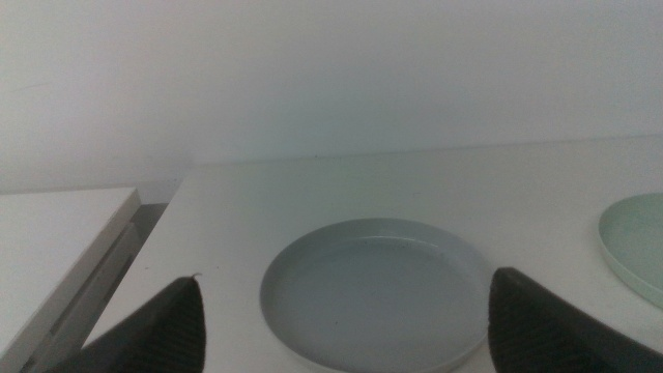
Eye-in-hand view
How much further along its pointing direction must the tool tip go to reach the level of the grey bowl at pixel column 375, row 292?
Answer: 8.6 in.
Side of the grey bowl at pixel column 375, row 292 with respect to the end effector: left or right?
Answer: Right.
